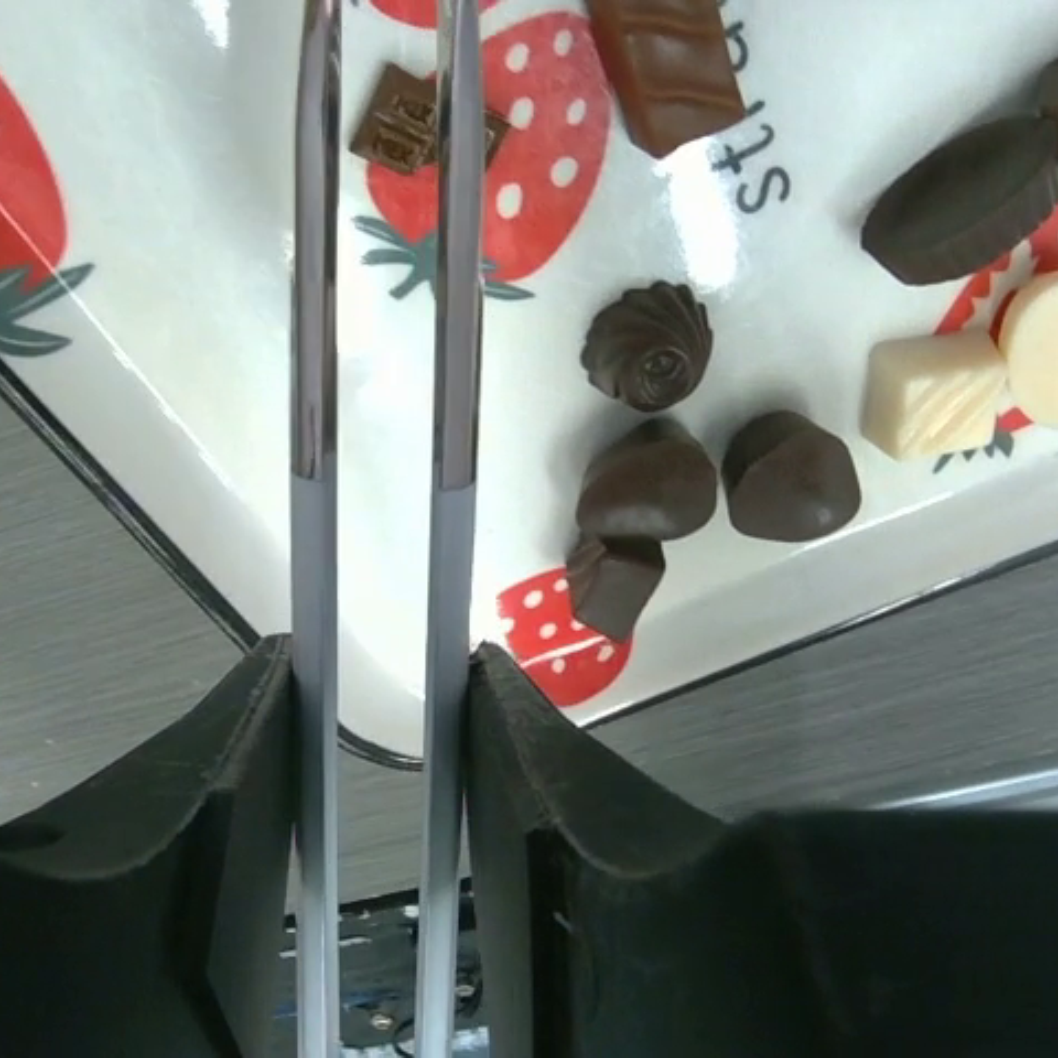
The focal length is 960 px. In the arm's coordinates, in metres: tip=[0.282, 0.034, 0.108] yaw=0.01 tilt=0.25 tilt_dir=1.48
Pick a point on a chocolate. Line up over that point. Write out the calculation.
Chocolate: at (651, 331)
Going straight down, the gripper lands at: (371, 383)
Offset right in the picture ≈ 0.061 m
Offset up in the picture ≈ 0.017 m
Picture right, in the arm's axes = (cos(yaw), sin(yaw)) = (cos(0.01), sin(0.01)) = (1.000, 0.010)
Picture up, in the arm's axes = (-sin(yaw), cos(yaw)) = (-0.010, 1.000)
Move = offset right × picture right + offset up × picture up = 0.061 × (1.000, 0.010) + 0.017 × (-0.010, 1.000) = (0.061, 0.018) m
Target = tip + move = (0.282, 0.034) + (0.061, 0.018) = (0.343, 0.052) m
Distance to move = √(0.061² + 0.018²) = 0.064 m
Lined up to begin with (within 0.02 m)? 0.064 ≥ 0.02, so no
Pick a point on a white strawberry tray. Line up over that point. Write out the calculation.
White strawberry tray: at (54, 142)
Going straight down, the gripper lands at: (371, 383)
Offset right in the picture ≈ -0.062 m
Offset up in the picture ≈ 0.057 m
Picture right, in the arm's axes = (cos(yaw), sin(yaw)) = (cos(0.01), sin(0.01)) = (1.000, 0.010)
Picture up, in the arm's axes = (-sin(yaw), cos(yaw)) = (-0.010, 1.000)
Move = offset right × picture right + offset up × picture up = -0.062 × (1.000, 0.010) + 0.057 × (-0.010, 1.000) = (-0.063, 0.056) m
Target = tip + move = (0.282, 0.034) + (-0.063, 0.056) = (0.219, 0.090) m
Distance to move = √((-0.063)² + 0.056²) = 0.084 m
Lined up to begin with (within 0.02 m)? 0.084 ≥ 0.02, so no
